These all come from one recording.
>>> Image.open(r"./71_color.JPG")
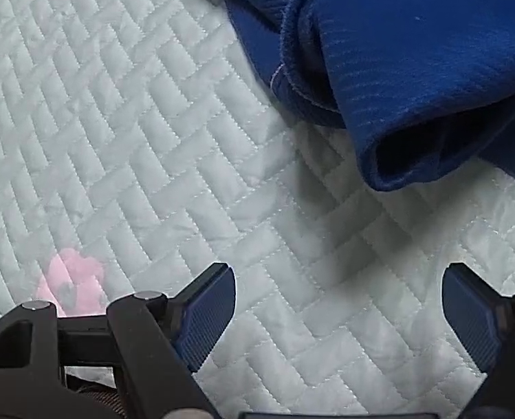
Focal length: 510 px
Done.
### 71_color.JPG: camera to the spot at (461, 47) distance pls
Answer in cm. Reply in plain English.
The distance between the lens and the spot at (461, 47) is 12.0 cm.

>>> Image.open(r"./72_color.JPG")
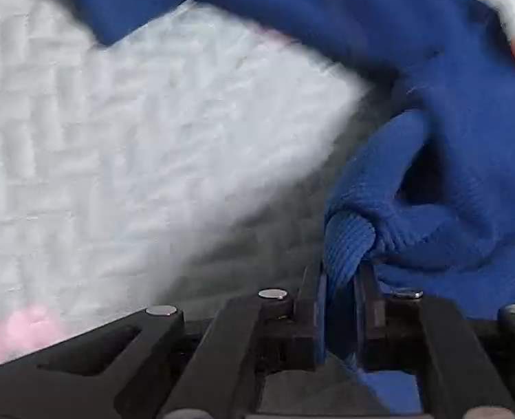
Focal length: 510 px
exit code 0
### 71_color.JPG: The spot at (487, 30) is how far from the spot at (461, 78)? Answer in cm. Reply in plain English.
The 3D distance between the spot at (461, 78) and the spot at (487, 30) comes to 2.5 cm.

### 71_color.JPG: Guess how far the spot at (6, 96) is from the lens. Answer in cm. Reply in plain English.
The camera sees the spot at (6, 96) at a depth of 31.8 cm.

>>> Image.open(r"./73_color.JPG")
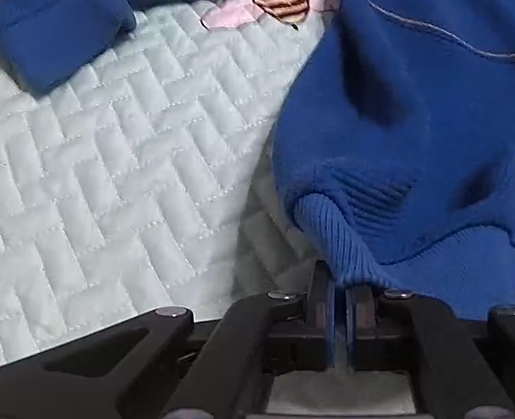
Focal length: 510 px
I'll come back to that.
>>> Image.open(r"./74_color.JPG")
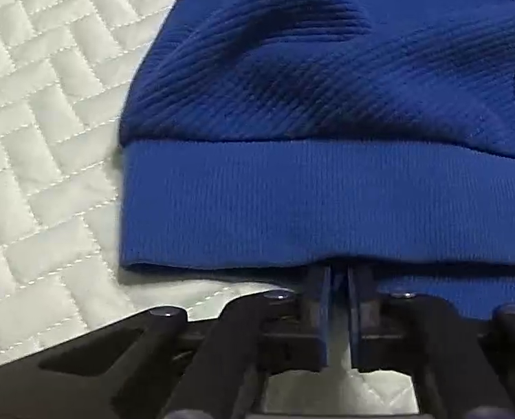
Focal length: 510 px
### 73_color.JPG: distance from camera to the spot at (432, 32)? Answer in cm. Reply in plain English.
In camera coordinates, the spot at (432, 32) has a depth of 29.2 cm.

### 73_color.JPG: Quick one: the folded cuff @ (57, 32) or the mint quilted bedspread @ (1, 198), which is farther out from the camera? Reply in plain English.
Out of the mint quilted bedspread @ (1, 198) and the folded cuff @ (57, 32), the one further from the camera is the folded cuff.

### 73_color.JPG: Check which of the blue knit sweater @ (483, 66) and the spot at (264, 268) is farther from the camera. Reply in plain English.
Ranking the blue knit sweater @ (483, 66) and the spot at (264, 268) by depth, the farther comes out as the blue knit sweater @ (483, 66).

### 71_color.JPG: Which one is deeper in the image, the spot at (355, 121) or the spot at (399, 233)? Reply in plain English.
Looking at the spot at (399, 233) and the spot at (355, 121), the one further back is the spot at (399, 233).

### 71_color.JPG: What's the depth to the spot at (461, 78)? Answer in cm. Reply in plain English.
The camera is separated from the spot at (461, 78) by 11.3 cm.

